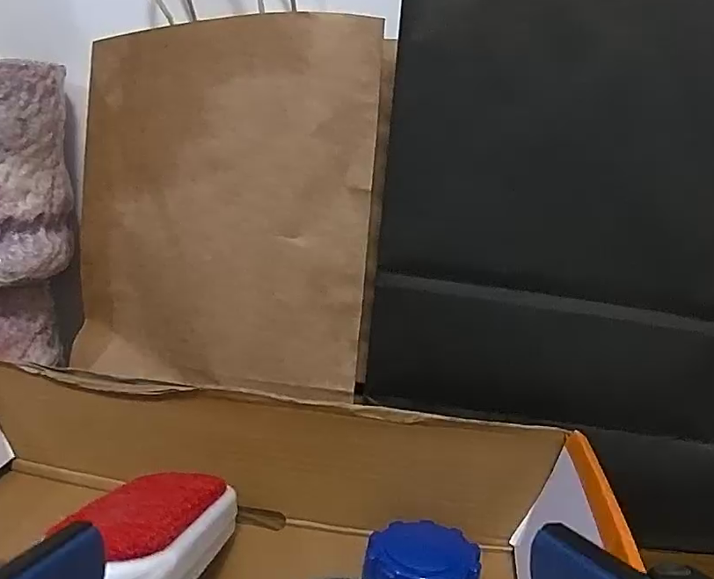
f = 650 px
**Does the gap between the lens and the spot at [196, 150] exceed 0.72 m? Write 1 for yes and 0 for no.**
0

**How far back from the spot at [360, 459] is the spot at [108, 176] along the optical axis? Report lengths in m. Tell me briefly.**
Something like 0.106 m.

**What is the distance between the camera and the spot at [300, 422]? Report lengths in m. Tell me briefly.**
It's about 0.305 m away.

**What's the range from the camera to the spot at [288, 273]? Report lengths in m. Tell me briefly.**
Close to 0.368 m.

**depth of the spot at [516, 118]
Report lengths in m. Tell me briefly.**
I'd estimate 0.300 m.

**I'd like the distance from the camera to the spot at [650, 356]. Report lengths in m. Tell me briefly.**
Roughly 0.303 m from the viewpoint.

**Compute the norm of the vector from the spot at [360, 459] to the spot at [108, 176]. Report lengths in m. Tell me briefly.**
Somewhere around 0.253 m.

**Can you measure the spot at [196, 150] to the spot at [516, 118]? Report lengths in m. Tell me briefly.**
About 0.188 m, straight-line.

